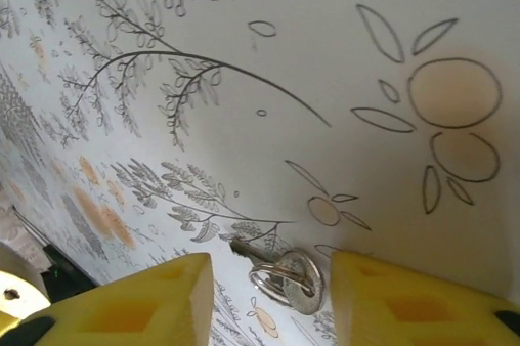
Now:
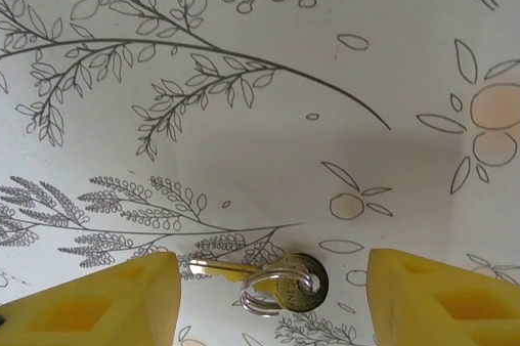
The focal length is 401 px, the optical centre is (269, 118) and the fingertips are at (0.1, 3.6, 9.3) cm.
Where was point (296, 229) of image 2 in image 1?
[292, 227]
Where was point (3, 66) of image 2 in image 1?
[99, 80]
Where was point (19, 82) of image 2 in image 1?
[109, 91]
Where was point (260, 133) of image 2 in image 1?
[232, 129]
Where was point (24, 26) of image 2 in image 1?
[96, 50]
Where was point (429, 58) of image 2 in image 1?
[338, 36]
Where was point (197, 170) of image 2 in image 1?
[208, 161]
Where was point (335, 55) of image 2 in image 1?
[254, 46]
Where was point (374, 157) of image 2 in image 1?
[327, 158]
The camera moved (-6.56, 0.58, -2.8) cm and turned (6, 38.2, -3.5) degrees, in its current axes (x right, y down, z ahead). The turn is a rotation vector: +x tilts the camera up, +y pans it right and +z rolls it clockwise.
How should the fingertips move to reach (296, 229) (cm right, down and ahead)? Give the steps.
Same point in image 1: (292, 227)
Lens distortion: small
Corrected for the turn = (292, 227) rotated by (-6, -38.2, 3.5) degrees = (-28, 298)
Shift in x = -28 - 296 = -324 px
Pixels from centre = -28 - 269 = -297 px
Depth = (focal length × move right - pixels from centre × move ahead) / shift = (401 × (-6.56) - (-297) × (-2.8)) / (-324) = (-2630.56 - 831.6) / (-324) = -3462.16 / (-324) = 10.7 cm
Right of the camera = (x - centre x) × depth / focal length = (296 - 269) × 10.7 / 401 = 0.7 cm
Down from the camera = (y - centre y) × depth / focal length = (229 - 118) × 10.7 / 401 = 3.0 cm
From the fingertips = (right, down, depth) - fingertips = (0.7, 3.0, 10.7) - (0.1, 3.6, 9.3) = (0.6, -0.6, 1.4) cm
Would the fingertips close on that exact spot? maybe
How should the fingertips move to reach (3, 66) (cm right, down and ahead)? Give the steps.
Same point in image 1: (99, 80)
Lens distortion: small
Corrected for the turn = (99, 80) rotated by (-6, -38.2, 3.5) degrees = (-448, 77)
Shift in x = -448 - 3 = -451 px
Pixels from centre = -448 - 269 = -717 px
Depth = (focal length × move right - pixels from centre × move ahead) / shift = (401 × (-6.56) - (-717) × (-2.8)) / (-451) = (-2630.56 - 2007.6) / (-451) = -4638.16 / (-451) = 10.3 cm
Right of the camera = (x - centre x) × depth / focal length = (3 - 269) × 10.3 / 401 = -6.8 cm
Down from the camera = (y - centre y) × depth / focal length = (66 - 118) × 10.3 / 401 = -1.3 cm
From the fingertips = (right, down, depth) - fingertips = (-6.8, -1.3, 10.3) - (0.1, 3.6, 9.3) = (-6.9, -4.9, 1.0) cm
Would the fingertips close on that exact spot? no
